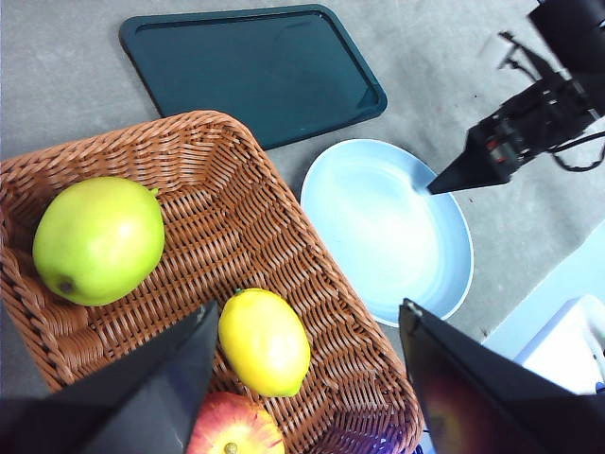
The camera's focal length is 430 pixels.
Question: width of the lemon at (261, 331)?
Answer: 5.5 centimetres.

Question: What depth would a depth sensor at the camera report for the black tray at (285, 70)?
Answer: 47.8 centimetres.

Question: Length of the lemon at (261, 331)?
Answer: 7.8 centimetres.

